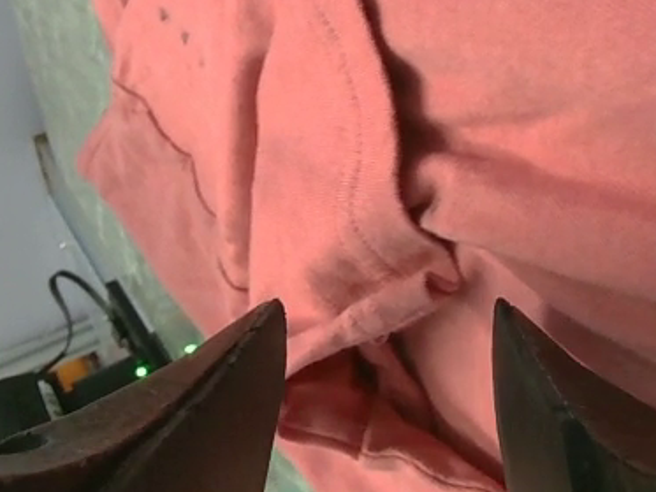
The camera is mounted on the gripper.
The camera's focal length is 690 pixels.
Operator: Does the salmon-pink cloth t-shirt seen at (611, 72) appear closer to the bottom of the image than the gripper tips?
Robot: no
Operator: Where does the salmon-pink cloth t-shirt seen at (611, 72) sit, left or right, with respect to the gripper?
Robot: right
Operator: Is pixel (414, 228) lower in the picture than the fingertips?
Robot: no
